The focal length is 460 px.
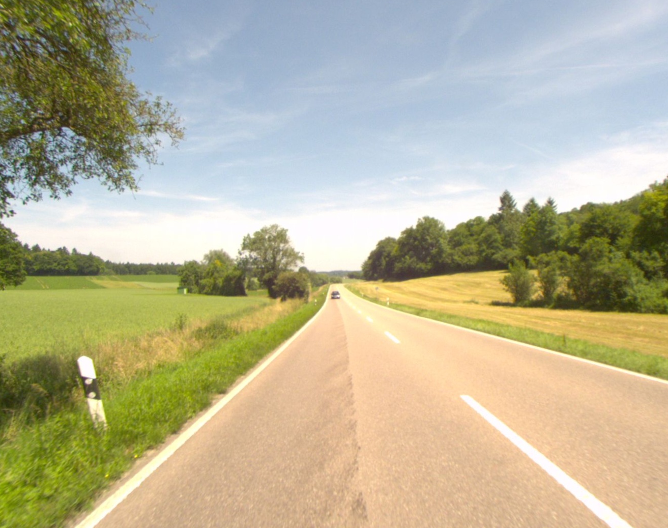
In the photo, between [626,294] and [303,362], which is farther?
[626,294]

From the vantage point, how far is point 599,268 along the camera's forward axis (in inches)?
2040

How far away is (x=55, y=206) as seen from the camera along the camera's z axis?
32.4 feet

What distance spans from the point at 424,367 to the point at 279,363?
3.59 metres

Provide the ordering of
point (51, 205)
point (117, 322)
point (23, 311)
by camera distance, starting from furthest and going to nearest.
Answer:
point (23, 311) > point (117, 322) > point (51, 205)

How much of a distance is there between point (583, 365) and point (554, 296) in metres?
52.9

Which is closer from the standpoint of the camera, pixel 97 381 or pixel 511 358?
pixel 97 381

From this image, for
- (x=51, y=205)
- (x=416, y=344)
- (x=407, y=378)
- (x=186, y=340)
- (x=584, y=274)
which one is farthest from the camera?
(x=584, y=274)

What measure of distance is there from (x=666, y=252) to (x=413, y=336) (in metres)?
50.2

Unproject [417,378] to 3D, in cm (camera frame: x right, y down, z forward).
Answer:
(164, 225, 886)

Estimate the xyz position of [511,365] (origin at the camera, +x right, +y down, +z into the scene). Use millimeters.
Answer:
(3960, 2282, 10077)

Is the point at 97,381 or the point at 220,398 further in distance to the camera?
the point at 97,381

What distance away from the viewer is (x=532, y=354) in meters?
11.8

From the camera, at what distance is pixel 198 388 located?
771 centimetres

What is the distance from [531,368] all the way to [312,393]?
4.91 meters

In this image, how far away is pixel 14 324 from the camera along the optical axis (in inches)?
868

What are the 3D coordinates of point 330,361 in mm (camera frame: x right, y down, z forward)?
(-70, 2485, 11545)

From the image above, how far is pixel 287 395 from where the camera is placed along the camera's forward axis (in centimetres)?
773

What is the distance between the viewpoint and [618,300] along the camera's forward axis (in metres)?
49.9

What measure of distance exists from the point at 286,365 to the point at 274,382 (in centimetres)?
211

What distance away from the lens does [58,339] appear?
20381 millimetres

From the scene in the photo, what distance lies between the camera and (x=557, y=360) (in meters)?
10.7

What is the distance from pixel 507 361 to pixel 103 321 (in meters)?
24.8
